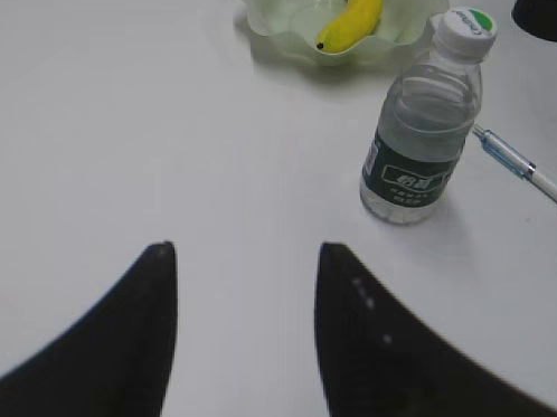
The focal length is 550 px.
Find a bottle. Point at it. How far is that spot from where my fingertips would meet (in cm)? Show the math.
Where the fingertips would meet: pixel (245, 296), depth: about 12.0 cm
Bottle: pixel (432, 104), depth: about 33.7 cm
Forward = object depth - fingertip depth = 33.7 - 12.0 = 21.7 cm
Right of the fingertips: about 11.9 cm
Down from the fingertips: about -5.4 cm
Straight-line distance = sqrt(forward^2 + right^2 + down^2) = sqrt(21.7^2 + 11.9^2 + (-5.4)^2) = 25.3 cm
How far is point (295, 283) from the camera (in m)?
0.388
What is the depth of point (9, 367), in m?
0.348
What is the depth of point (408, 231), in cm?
41.8
